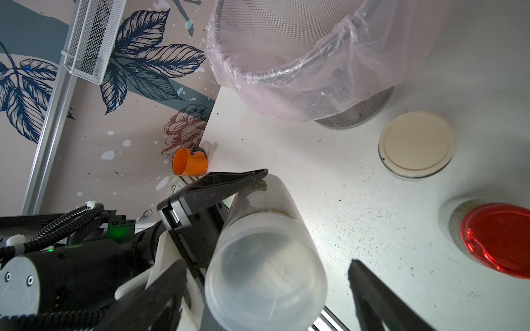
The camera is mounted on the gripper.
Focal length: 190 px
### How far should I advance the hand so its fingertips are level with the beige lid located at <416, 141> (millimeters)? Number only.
167

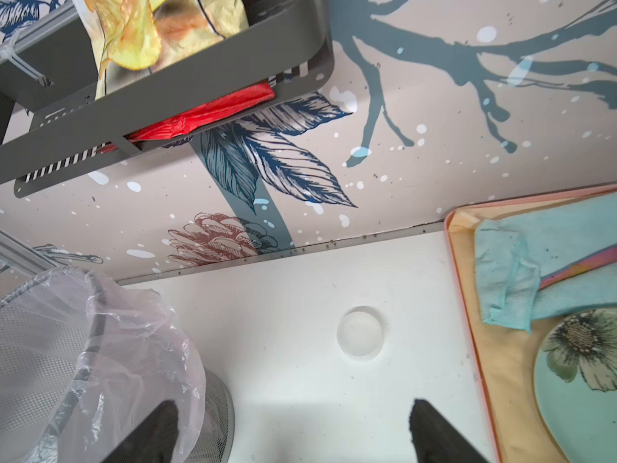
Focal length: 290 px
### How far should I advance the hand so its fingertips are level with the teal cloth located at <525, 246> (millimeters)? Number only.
294

